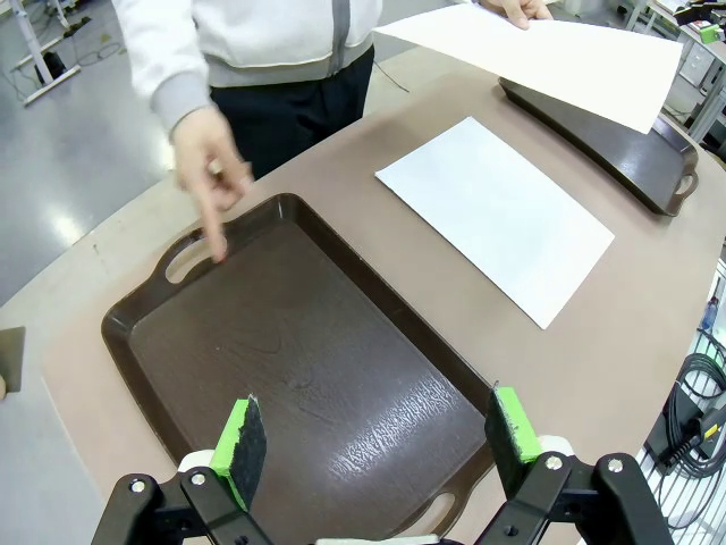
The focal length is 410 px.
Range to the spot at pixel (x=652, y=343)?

Around 44.7 cm.

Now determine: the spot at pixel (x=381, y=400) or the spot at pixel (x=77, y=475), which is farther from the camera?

The spot at pixel (x=77, y=475).

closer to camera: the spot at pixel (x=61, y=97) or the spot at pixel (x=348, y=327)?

The spot at pixel (x=348, y=327).

